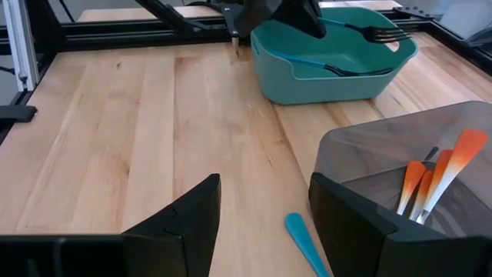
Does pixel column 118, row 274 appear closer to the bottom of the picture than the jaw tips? Yes.
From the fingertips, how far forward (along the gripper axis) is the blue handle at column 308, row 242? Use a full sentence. For the fingertips to be even with the blue handle at column 308, row 242, the arm must advance 81 millimeters.
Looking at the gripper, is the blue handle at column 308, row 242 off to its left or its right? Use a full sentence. To bring the tool in line with the blue handle at column 308, row 242, nudge it right.
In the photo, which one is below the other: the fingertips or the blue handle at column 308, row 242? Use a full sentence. The blue handle at column 308, row 242 appears below the fingertips in the photo.
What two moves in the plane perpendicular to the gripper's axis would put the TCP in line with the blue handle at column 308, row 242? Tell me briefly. Shift 47 millimeters right and 110 millimeters down.
